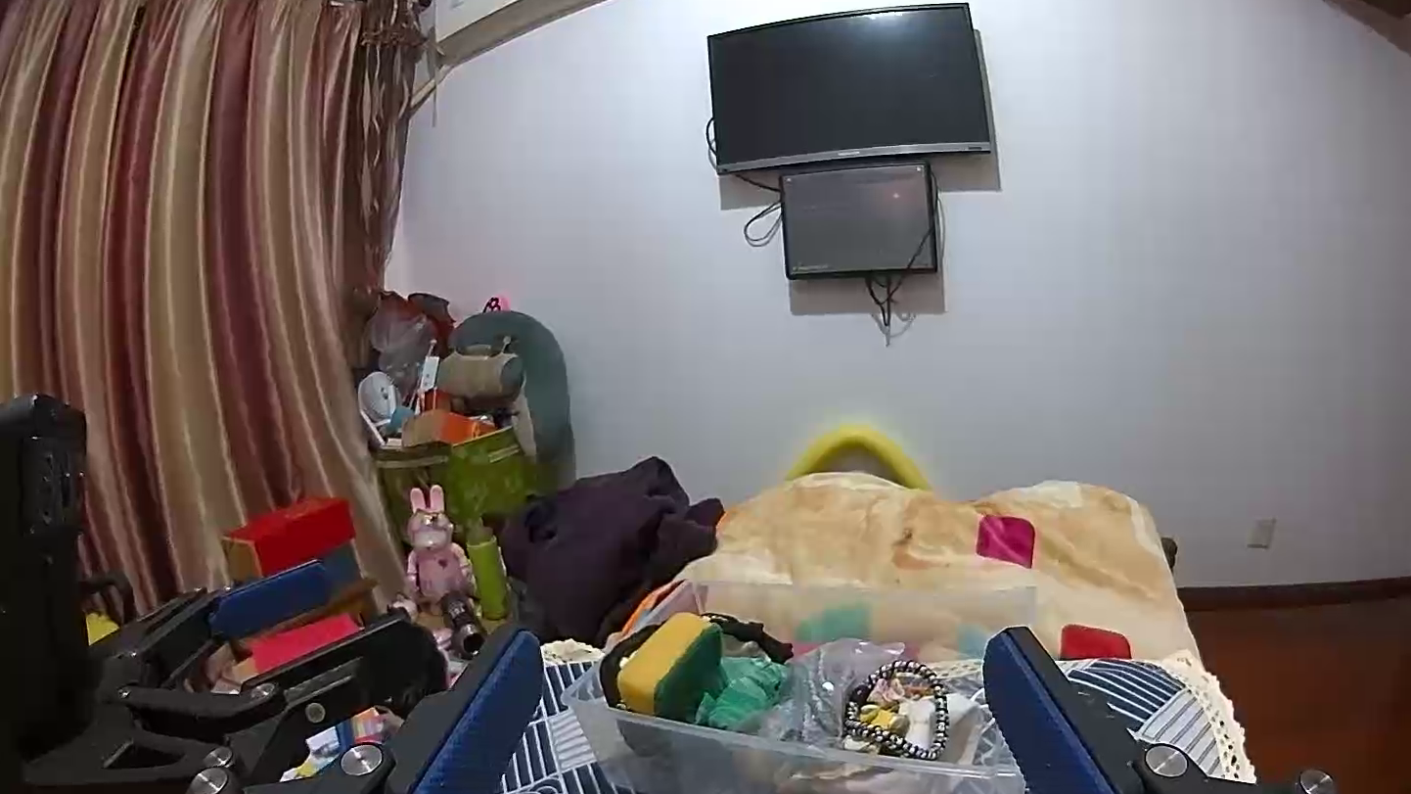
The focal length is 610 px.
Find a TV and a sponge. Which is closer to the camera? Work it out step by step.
TV: pixel (877, 81), depth ~ 129.5 cm
Sponge: pixel (676, 665), depth ~ 31.4 cm
Comparison: 31.4 < 129.5
Closer: sponge
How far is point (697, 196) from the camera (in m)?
1.599
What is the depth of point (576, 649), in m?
0.539
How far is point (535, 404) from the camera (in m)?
1.766
